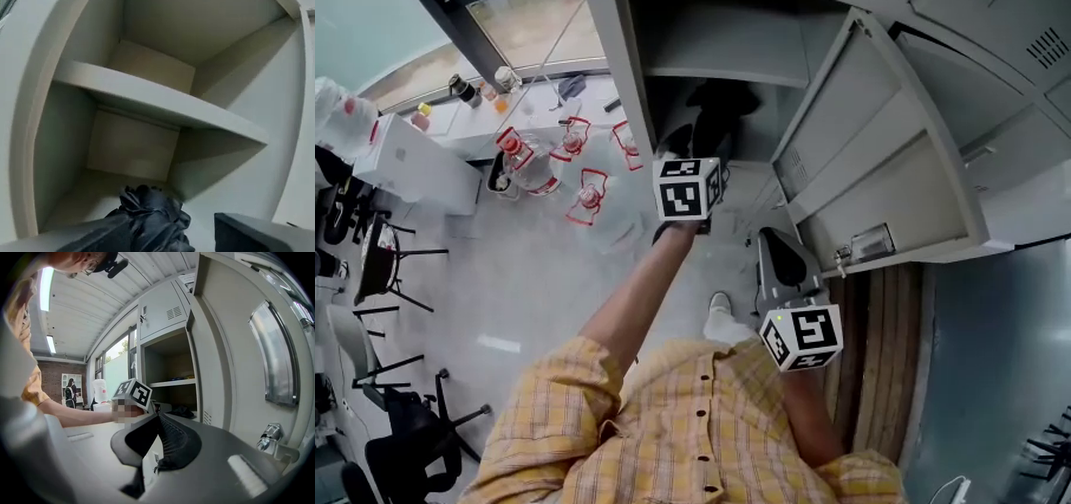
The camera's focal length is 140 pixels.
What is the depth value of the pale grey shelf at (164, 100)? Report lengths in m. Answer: 0.13
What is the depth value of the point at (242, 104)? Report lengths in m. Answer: 0.25
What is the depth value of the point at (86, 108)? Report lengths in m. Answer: 0.30
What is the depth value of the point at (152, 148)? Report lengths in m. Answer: 0.48
